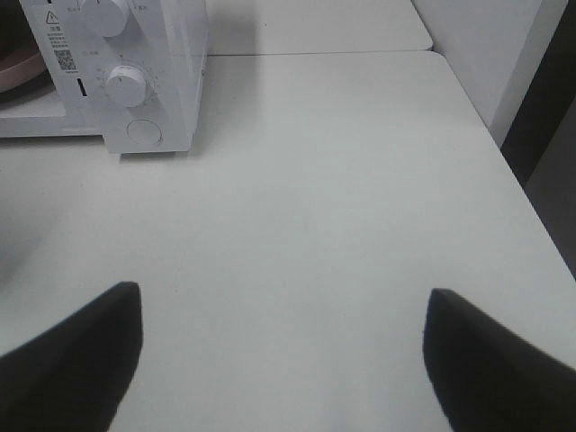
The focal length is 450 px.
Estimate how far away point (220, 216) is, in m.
0.462
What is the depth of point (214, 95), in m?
0.611
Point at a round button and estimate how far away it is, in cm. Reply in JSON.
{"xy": [104, 17], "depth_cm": 38.2}
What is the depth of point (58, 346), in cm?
8.1
